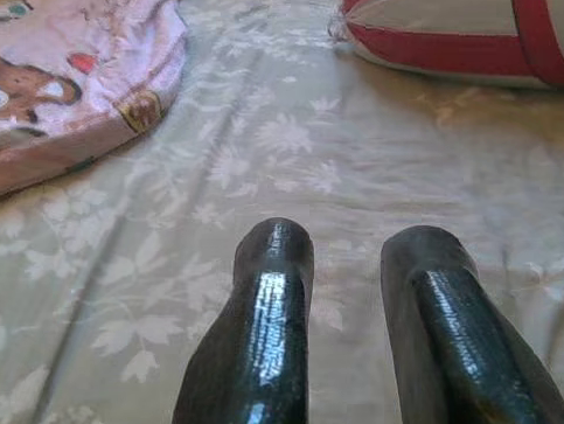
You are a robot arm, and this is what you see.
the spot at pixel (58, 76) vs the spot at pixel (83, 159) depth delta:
13.4 centimeters
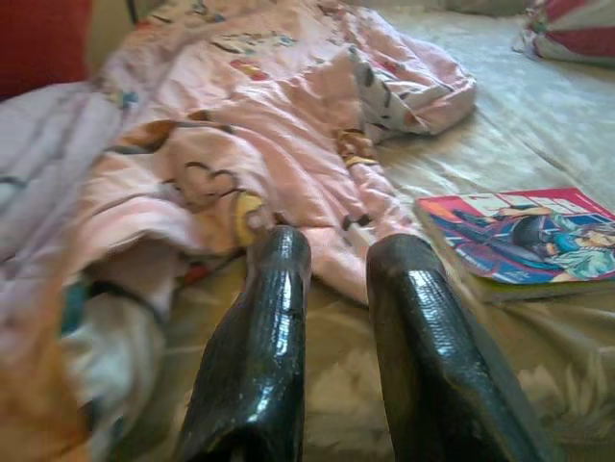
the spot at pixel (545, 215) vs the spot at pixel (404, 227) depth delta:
5.6 centimeters
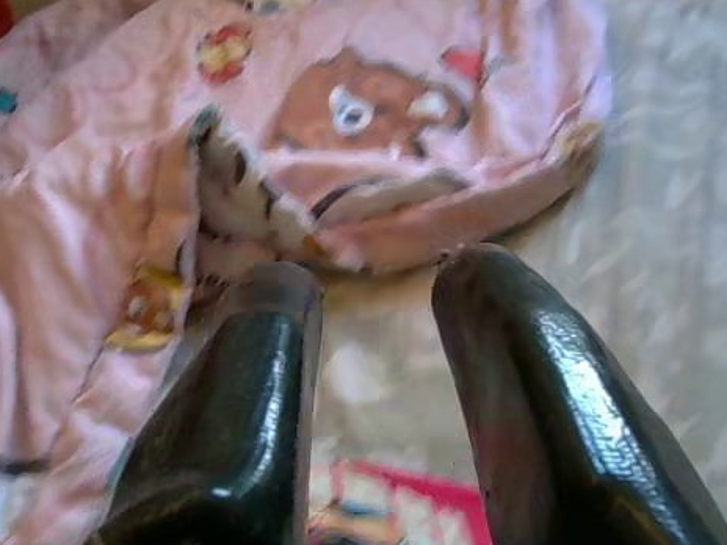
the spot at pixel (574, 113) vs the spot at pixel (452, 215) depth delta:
8.4 centimeters
